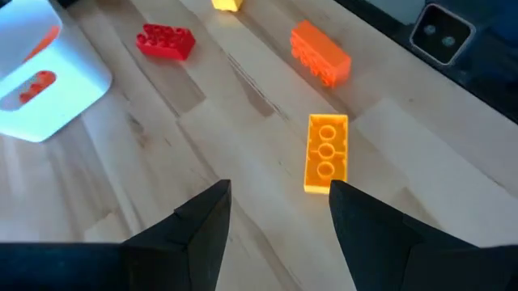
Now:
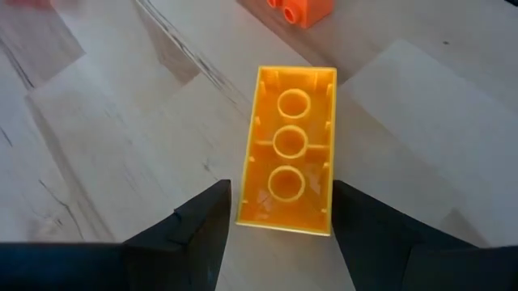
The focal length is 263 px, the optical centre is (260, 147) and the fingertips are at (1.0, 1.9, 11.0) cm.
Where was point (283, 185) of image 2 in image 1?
[324, 170]
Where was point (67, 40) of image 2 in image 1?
[195, 89]
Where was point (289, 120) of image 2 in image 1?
[325, 140]
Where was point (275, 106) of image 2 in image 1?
[318, 133]
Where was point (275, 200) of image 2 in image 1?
[320, 176]
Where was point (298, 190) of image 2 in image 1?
[331, 172]
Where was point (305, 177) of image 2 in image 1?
[334, 166]
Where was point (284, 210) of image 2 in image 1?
[325, 182]
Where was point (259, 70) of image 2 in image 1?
[309, 116]
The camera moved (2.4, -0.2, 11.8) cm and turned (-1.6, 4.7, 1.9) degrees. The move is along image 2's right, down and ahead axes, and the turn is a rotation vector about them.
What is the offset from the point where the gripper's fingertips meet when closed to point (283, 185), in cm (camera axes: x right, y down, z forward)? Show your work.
In image 1: (324, 170)
Lens distortion: small
With the camera's turn undone = (324, 170) rotated by (1.6, -4.7, -1.9) degrees = (302, 161)
Disparity in y = 161 − 185 = -24 px
Pixels from centre = 161 − 147 = 14 px
Depth = (focal length × move down − pixels from centre × move ahead) ÷ disparity = (263 × (-0.2) − 14 × 11.8) ÷ (-24) = (-52.6 − 165.2) ÷ (-24) = -217.8 ÷ (-24) = 9.1 cm
Right of the camera = (x − centre x) × depth ÷ focal length = (283 − 260) × 9.1 ÷ 263 = 0.8 cm
Down from the camera = (y − centre y) × depth ÷ focal length = (185 − 147) × 9.1 ÷ 263 = 1.3 cm
From the fingertips = (right, down, depth) − fingertips = (0.8, 1.3, 9.1) − (1.0, 1.9, 11.0) = (-0.2, -0.6, -1.9) cm
Between the fingers? maybe
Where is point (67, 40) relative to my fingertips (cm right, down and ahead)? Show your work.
In image 1: (195, 89)
Lens distortion: small
With the camera's turn undone = (195, 89) rotated by (1.6, -4.7, -1.9) degrees = (169, 82)
Disparity in x = 169 − 67 = 102 px
Pixels from centre = 169 − 260 = -91 px
Depth = (focal length × move right − pixels from centre × move ahead) ÷ disparity = (263 × 2.4 − (-91) × 11.8) ÷ 102 = (631.2 − (-1073.8)) ÷ 102 = 1705 ÷ 102 = 16.7 cm
Right of the camera ≈ -12.5 cm
Down from the camera ≈ -6.9 cm
From the fingertips = (right, down, depth) − fingertips = (-12.5, -6.9, 16.7) − (1.0, 1.9, 11.0) = (-13.5, -8.8, 5.7) cm
Between the fingers? no
